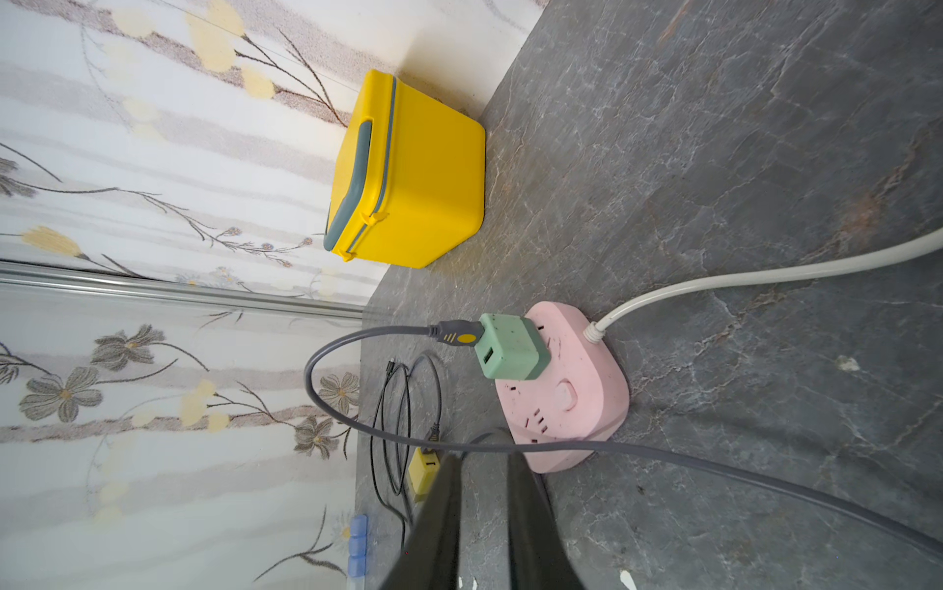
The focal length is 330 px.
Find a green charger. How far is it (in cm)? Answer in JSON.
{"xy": [512, 351], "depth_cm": 21.4}
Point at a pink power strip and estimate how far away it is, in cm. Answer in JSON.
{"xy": [574, 402], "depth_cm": 21.0}
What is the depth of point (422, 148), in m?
0.369
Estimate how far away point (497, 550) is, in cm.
30.0
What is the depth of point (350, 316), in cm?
91.6
